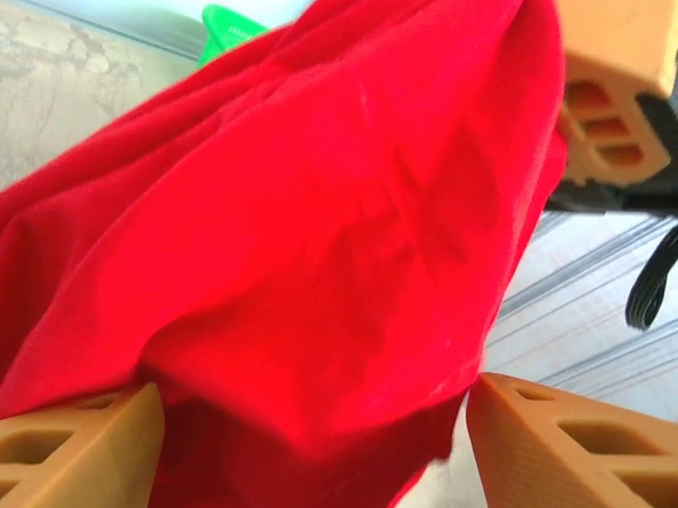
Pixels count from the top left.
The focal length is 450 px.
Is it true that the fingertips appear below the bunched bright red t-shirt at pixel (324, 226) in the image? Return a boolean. true
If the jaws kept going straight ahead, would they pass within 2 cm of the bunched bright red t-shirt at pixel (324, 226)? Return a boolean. false
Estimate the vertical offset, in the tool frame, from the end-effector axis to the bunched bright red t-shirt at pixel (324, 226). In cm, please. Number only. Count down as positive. -3.5
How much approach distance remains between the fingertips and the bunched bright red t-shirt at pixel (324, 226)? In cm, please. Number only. 1.0
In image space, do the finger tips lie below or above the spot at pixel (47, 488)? above
